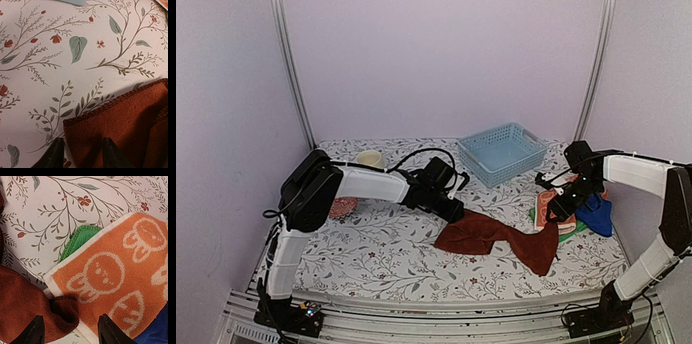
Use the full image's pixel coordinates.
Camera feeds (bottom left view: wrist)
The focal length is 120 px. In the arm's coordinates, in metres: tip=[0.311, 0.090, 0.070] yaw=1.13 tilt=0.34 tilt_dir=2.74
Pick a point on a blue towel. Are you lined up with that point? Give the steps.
Blue towel: pixel (163, 323)
Going straight down, the gripper lands at: (71, 308)
Error right in the image ≈ 0.099 m
Error up in the image ≈ -0.018 m
Image right, in the arm's axes = (cos(yaw), sin(yaw)) = (cos(1.13), sin(1.13)) = (0.427, 0.904)
Image up, in the arm's axes = (-sin(yaw), cos(yaw)) = (-0.904, 0.427)
Move = error right * image right + error up * image up = 0.099 * (0.427, 0.904) + (-0.018) * (-0.904, 0.427) = (0.059, 0.082) m
Target = tip + move = (0.311, 0.090) + (0.059, 0.082) = (0.370, 0.172) m
Distance to move = sqrt(0.059^2 + 0.082^2) = 0.101 m
Lined up (within 0.02 m)? 0.101 >= 0.02, so no
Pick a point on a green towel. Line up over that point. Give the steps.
Green towel: pixel (79, 239)
Going straight down, the gripper lands at: (71, 308)
Error right in the image ≈ 0.011 m
Error up in the image ≈ 0.070 m
Image right, in the arm's axes = (cos(yaw), sin(yaw)) = (cos(1.13), sin(1.13)) = (0.427, 0.904)
Image up, in the arm's axes = (-sin(yaw), cos(yaw)) = (-0.904, 0.427)
Move = error right * image right + error up * image up = 0.011 * (0.427, 0.904) + 0.070 * (-0.904, 0.427) = (-0.059, 0.040) m
Target = tip + move = (0.311, 0.090) + (-0.059, 0.040) = (0.252, 0.130) m
Distance to move = sqrt((-0.059)^2 + 0.040^2) = 0.071 m
Lined up already (within 0.02 m)? 0.071 >= 0.02, so no
